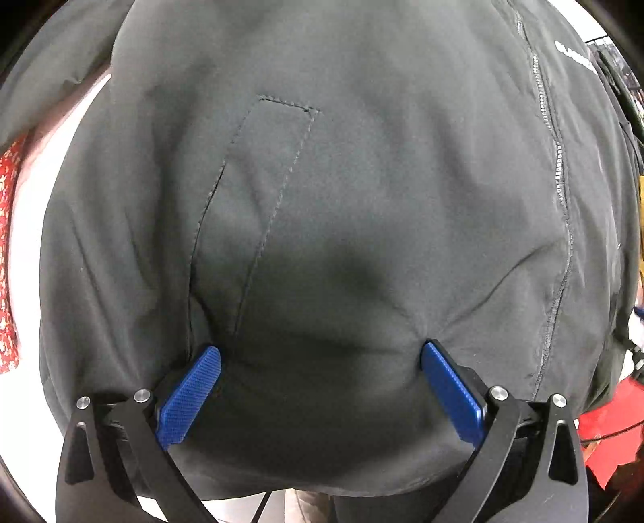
Any idea how far pixel <336, 165> is from pixel <257, 444>?
(a) 15.3 cm (b) 24.8 cm
a
Any idea how far pixel <316, 311> is from pixel <408, 360>?
(a) 3.5 cm (b) 5.4 cm
b
Any idea how far pixel <389, 262> is from pixel <217, 409>?
(a) 22.9 cm (b) 12.0 cm
b
From the camera, how far is pixel <391, 332>?
(a) 3.3 cm (b) 10.9 cm (c) 6.0 cm (d) 19.9 cm
b
does the camera sit more than 20 cm from pixel <217, 409>
(a) No (b) Yes
a
what depth is pixel <408, 360> at
(a) 19.5 cm (b) 11.3 cm
b
